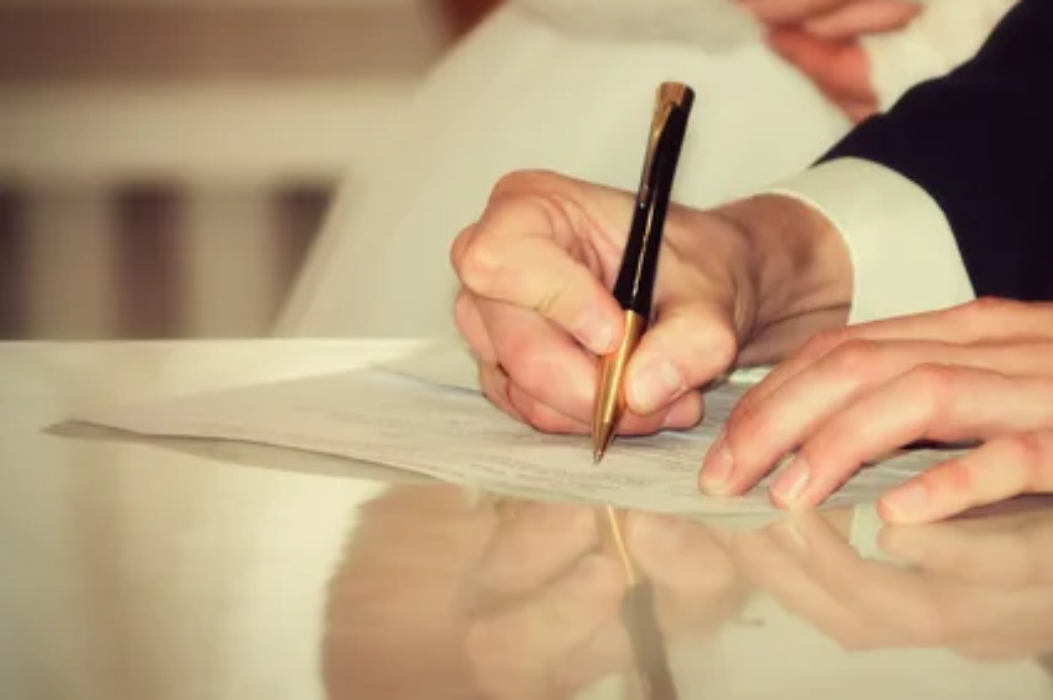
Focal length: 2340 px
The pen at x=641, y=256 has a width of 10 mm.
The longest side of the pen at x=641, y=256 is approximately 129 mm.
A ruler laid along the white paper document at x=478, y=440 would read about 281 mm.
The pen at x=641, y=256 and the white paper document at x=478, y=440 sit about 83 mm from each other.
